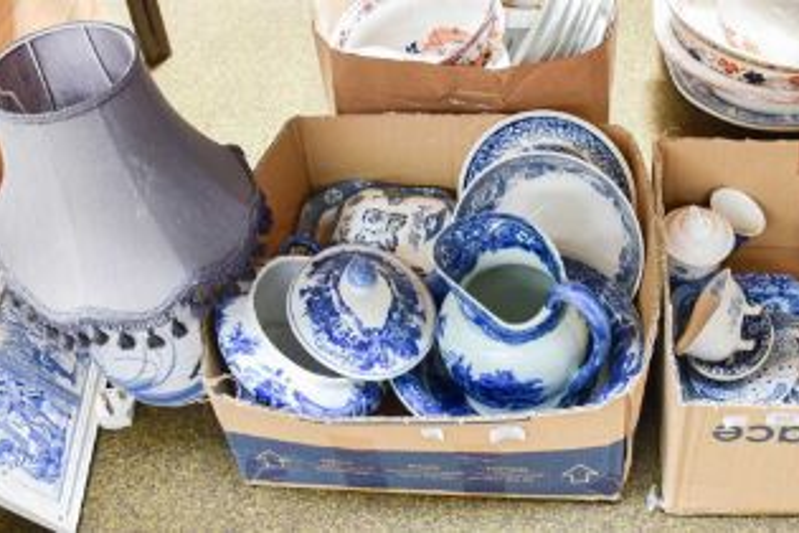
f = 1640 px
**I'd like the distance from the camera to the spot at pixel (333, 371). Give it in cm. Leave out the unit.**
186.1

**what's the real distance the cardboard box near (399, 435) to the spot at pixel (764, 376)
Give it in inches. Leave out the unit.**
18.2

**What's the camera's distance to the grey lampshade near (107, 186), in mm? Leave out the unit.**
1784

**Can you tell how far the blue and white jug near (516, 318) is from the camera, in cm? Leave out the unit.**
191.5

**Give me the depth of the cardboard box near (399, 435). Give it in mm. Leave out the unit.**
1847

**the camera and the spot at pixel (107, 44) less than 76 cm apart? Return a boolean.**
false

